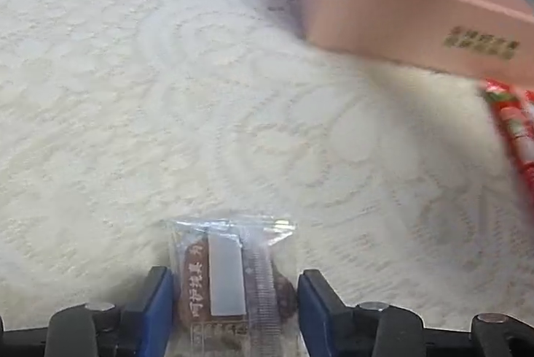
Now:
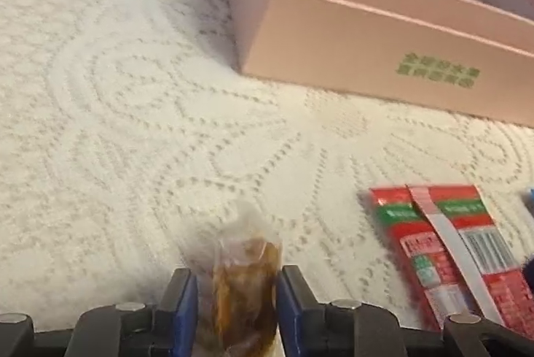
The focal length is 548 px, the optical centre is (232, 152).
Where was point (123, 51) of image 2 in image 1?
[202, 22]
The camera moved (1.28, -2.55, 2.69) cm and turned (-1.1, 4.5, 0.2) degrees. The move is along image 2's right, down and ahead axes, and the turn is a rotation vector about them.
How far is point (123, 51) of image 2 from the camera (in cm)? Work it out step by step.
In image 1: (202, 22)
Lens distortion: small
Without the rotation = (202, 22) rotated by (1.1, -4.5, -0.2) degrees = (158, 10)
Disparity in y = 10 − 51 = -41 px
Pixels from centre = 10 − 152 = -142 px
Depth = (focal length × move down − pixels from centre × move ahead) ÷ disparity = (548 × (-2.55) − (-142) × 2.69) ÷ (-41) = (-1397.4 − (-381.98)) ÷ (-41) = -1015.42 ÷ (-41) = 24.8 cm
